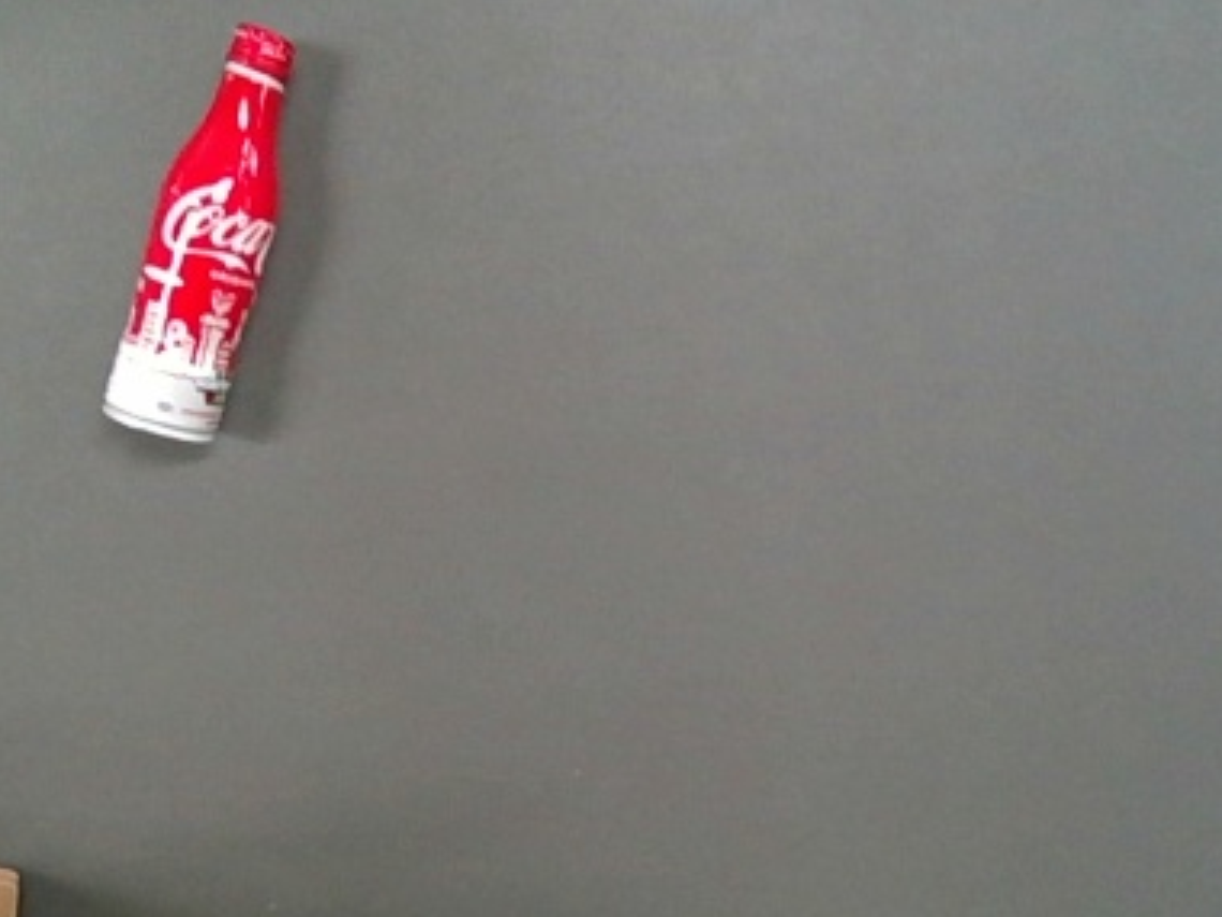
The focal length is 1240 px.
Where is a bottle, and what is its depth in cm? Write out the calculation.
Position in the image: (217, 210)
Opposite edges: (153, 433), (270, 35)
Apparent size = sqrt((270 - 153)^2 + (433 - 35)^2) = 415 px
Physical size ≈ 18.9 cm
Depth = focal length * physical size / apparent size = 1240 * 18.9 / 415 = 56.5 cm
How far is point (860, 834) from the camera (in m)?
0.664
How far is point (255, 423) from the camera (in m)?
0.613
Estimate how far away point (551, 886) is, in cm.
66.4
